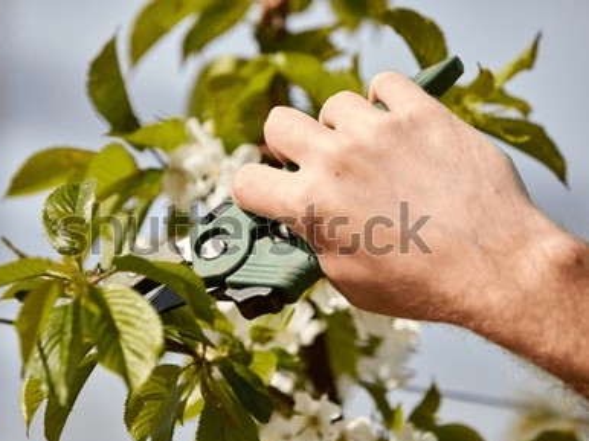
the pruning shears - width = 2.4 in
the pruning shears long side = 7.8 in
